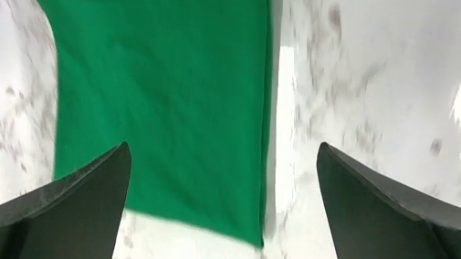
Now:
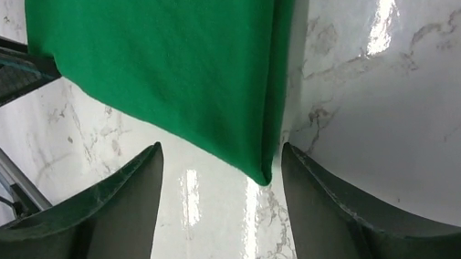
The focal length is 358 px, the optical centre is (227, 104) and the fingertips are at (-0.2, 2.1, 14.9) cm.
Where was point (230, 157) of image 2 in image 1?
[236, 231]
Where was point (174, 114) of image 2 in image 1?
[198, 216]
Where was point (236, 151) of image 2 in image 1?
[241, 226]
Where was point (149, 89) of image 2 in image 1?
[181, 203]
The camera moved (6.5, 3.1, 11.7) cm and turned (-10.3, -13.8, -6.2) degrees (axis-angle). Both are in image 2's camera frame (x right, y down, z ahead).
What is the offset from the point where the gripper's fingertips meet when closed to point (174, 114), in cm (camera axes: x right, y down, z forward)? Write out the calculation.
Match in image 1: (198, 216)
Lens distortion: small
Without the rotation = (198, 216) rotated by (10.3, 13.8, 6.2) degrees = (276, 150)
Disparity in x = 276 - 174 = 102 px
Pixels from centre = 276 - 227 = 49 px
Depth = (focal length * move right - pixels from centre * move ahead) / disparity = (358 * 6.5 - 49 * 11.7) / 102 = (2327 - 573.3) / 102 = 1753.7 / 102 = 17.2 cm
Right of the camera = (x - centre x) * depth / focal length = (174 - 227) * 17.2 / 358 = -2.5 cm
Down from the camera = (y - centre y) * depth / focal length = (114 - 104) * 17.2 / 358 = 0.5 cm
Offset = (right, down, depth) - fingertips = (-2.5, 0.5, 17.2) - (-0.2, 2.1, 14.9) = (-2.3, -1.6, 2.3) cm
Between the fingers? no
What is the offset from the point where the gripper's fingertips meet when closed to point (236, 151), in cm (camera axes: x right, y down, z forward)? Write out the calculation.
Match in image 1: (241, 226)
Lens distortion: small
Without the rotation = (241, 226) rotated by (10.3, 13.8, 6.2) degrees = (317, 166)
Disparity in x = 317 - 236 = 81 px
Pixels from centre = 317 - 227 = 90 px
Depth = (focal length * move right - pixels from centre * move ahead) / disparity = (358 * 6.5 - 90 * 11.7) / 81 = (2327 - 1053) / 81 = 1274 / 81 = 15.7 cm
Right of the camera = (x - centre x) * depth / focal length = (236 - 227) * 15.7 / 358 = 0.4 cm
Down from the camera = (y - centre y) * depth / focal length = (151 - 104) * 15.7 / 358 = 2.1 cm
Offset = (right, down, depth) - fingertips = (0.4, 2.1, 15.7) - (-0.2, 2.1, 14.9) = (0.6, 0.0, 0.8) cm
Between the fingers? maybe
